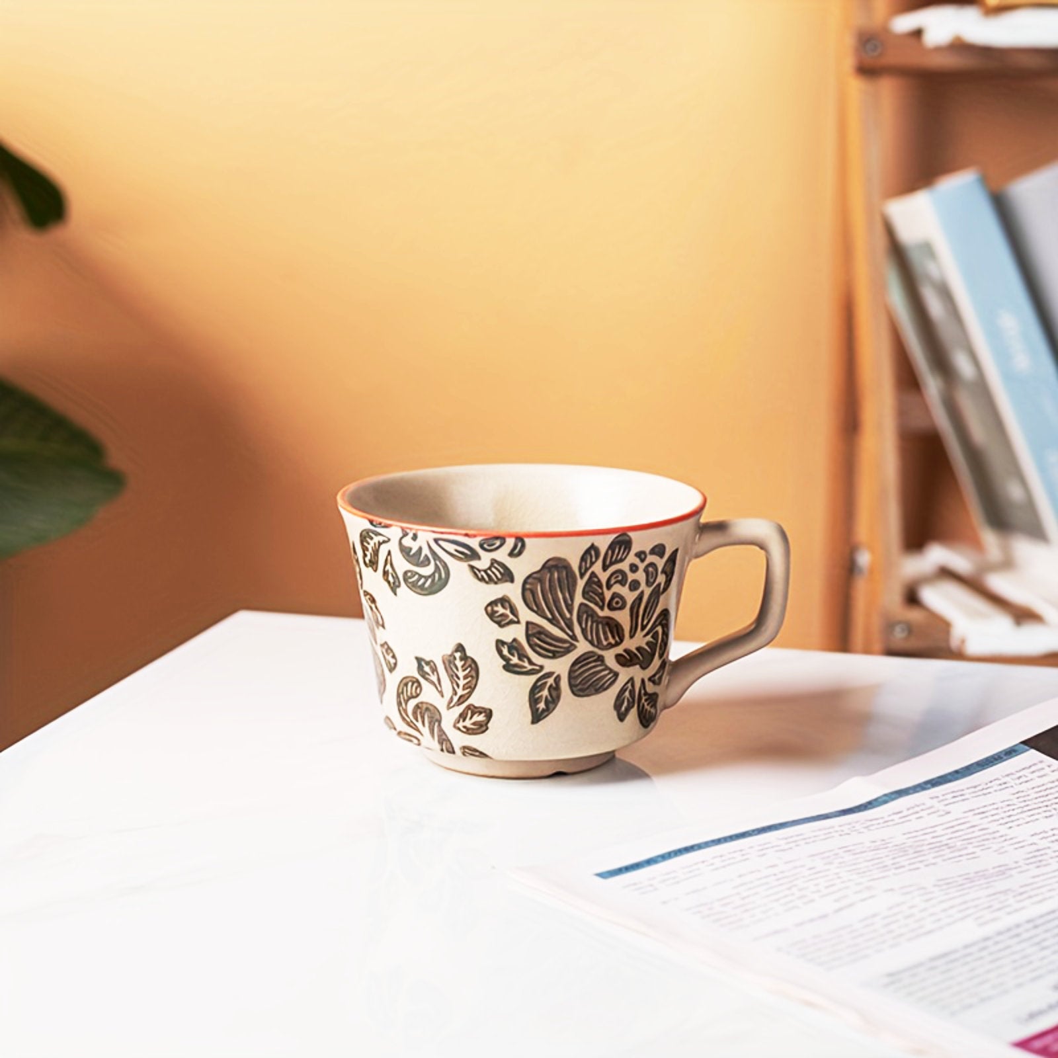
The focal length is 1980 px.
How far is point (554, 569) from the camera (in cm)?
51.8
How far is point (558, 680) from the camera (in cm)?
52.6
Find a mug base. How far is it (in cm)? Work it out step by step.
Position in the image: (516, 766)
Edges: (423, 751), (611, 758)
Apparent size = √((611 − 423)² + (758 − 751)²) = 188 px
Real size ≈ 5.2 cm
Distance from the camera = focal length × real size / apparent size = 1980 × 5.2 / 188 = 54.8 cm
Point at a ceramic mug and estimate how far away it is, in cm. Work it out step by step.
Position in the image: (537, 608)
Edges: (366, 617), (785, 595)
Apparent size = √((785 − 366)² + (617 − 595)²) = 420 px
Real size ≈ 11.3 cm
Distance from the camera = focal length × real size / apparent size = 1980 × 11.3 / 420 = 53.3 cm
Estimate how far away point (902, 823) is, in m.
0.513
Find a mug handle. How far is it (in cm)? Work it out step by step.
Position in the image: (767, 608)
Edges: (670, 707), (770, 523)
Apparent size = √((770 − 670)² + (707 − 523)²) = 209 px
Real size ≈ 6.0 cm
Distance from the camera = focal length × real size / apparent size = 1980 × 6.0 / 209 = 56.8 cm
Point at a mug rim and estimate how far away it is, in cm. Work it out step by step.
Position in the image: (520, 533)
Edges: (338, 502), (703, 505)
Apparent size = √((703 − 338)² + (505 − 502)²) = 365 px
Real size ≈ 9.8 cm
Distance from the camera = focal length × real size / apparent size = 1980 × 9.8 / 365 = 53.2 cm
